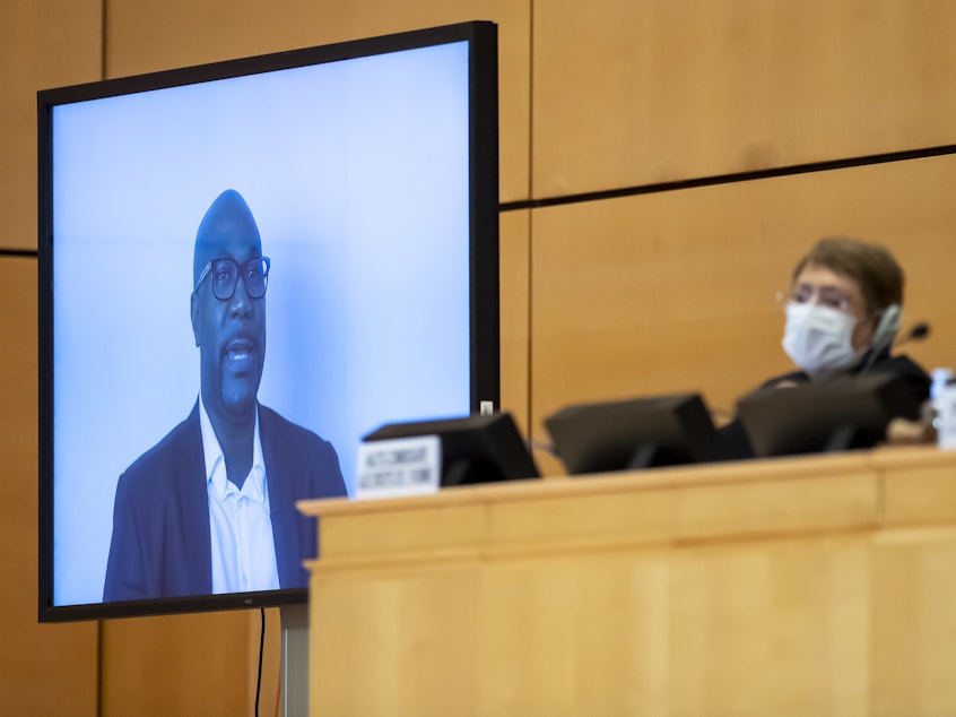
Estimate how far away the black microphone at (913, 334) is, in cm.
835.7
